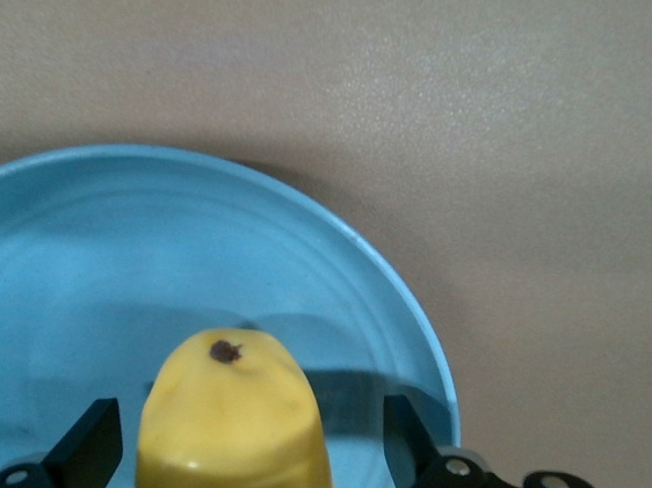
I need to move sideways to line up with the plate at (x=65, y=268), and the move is 60 mm to the left.
